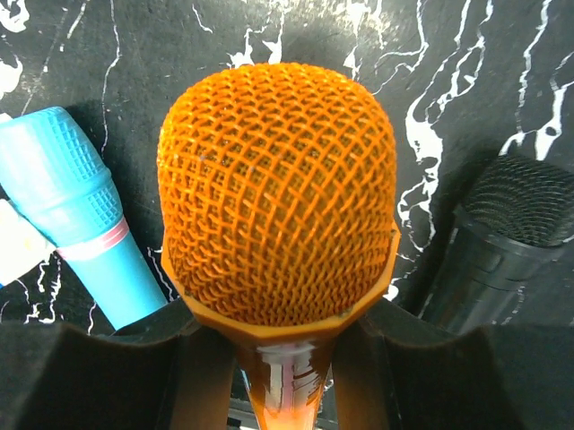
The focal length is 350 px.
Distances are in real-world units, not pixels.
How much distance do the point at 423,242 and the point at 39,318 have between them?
26.8 centimetres

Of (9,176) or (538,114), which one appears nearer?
(9,176)

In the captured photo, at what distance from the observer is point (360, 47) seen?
0.541 feet

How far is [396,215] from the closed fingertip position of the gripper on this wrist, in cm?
8.7

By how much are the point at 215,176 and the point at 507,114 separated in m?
0.181

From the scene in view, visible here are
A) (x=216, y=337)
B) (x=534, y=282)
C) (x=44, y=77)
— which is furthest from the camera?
(x=534, y=282)

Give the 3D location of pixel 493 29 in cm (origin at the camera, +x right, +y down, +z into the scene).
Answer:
(9.5, -8.7, 16.0)

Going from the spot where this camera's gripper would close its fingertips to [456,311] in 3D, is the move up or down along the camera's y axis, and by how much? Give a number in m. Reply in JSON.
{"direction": "down", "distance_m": 0.030}

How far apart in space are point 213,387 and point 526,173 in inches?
6.17

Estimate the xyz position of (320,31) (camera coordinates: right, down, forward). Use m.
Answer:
(0.015, -0.087, 0.163)

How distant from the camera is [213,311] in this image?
0.064 m

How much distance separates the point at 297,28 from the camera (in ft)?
0.533

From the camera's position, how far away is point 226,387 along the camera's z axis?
108mm

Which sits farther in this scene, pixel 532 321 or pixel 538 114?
pixel 532 321

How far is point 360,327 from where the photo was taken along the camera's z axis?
7.9cm

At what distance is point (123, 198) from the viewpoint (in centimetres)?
20.4

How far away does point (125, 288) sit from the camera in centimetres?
19.2

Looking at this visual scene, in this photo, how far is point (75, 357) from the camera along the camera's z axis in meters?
0.037

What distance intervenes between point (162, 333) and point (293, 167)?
0.151 feet

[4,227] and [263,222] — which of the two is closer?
[263,222]

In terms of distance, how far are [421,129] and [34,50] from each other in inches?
7.75

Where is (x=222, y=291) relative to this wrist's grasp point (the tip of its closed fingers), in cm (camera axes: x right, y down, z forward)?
(-0.9, -0.7, -9.0)

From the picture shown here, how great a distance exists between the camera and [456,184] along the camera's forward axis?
0.635 ft

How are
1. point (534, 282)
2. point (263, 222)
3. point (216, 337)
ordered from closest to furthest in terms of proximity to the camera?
point (263, 222)
point (216, 337)
point (534, 282)

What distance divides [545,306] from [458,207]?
0.379ft

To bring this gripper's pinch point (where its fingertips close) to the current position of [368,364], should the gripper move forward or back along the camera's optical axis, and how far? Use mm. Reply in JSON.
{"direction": "back", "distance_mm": 79}

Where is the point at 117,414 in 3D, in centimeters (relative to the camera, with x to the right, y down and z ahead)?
(-2.3, 2.6, 4.7)
